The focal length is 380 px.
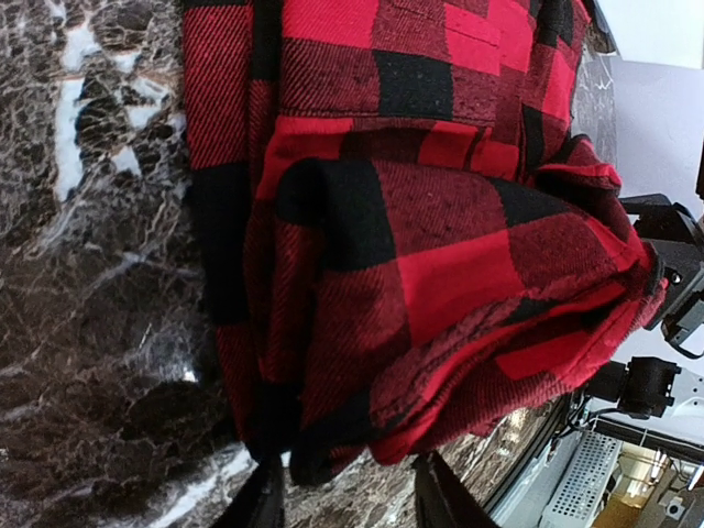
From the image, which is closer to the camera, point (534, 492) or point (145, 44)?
point (145, 44)

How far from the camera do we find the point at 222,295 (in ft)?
0.292

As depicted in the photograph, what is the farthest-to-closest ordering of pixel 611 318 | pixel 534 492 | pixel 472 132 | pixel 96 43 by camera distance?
pixel 534 492 > pixel 472 132 > pixel 611 318 > pixel 96 43

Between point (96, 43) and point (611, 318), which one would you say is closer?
point (96, 43)

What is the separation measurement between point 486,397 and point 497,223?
45mm

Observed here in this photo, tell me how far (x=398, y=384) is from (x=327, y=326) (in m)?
0.019

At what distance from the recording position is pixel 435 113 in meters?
0.109

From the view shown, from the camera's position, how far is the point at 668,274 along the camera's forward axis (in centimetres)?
17.9

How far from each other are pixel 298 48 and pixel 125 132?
42mm

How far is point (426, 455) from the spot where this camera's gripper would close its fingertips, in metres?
0.022

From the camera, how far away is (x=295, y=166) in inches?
2.94

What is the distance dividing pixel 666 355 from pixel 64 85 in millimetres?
874

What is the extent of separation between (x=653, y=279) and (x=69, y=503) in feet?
0.624

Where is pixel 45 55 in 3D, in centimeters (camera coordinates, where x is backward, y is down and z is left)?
(-5.3, -4.4, 6.2)

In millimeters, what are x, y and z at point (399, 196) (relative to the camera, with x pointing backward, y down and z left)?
(-81, -15, -13)

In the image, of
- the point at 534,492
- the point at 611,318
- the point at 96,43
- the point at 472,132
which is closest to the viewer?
the point at 96,43

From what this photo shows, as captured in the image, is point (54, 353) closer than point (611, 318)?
Yes

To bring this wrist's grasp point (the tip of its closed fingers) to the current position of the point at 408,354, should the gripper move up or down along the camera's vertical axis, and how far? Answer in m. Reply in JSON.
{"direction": "up", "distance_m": 0.036}

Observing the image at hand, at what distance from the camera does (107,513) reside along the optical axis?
0.246 ft

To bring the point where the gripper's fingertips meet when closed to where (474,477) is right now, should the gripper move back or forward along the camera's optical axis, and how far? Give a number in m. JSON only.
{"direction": "forward", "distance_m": 0.152}

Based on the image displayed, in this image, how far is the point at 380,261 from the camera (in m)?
0.076

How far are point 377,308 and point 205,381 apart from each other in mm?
52

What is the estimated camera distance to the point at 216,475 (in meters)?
0.098

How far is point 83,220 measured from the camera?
2.64 inches

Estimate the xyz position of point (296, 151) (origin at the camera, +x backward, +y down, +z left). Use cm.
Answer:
(-8.2, -2.6, 1.0)

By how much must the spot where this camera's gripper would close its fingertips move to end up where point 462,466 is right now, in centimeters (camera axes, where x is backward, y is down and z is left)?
(-13.0, 8.3, -7.9)

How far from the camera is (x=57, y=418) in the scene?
66 millimetres
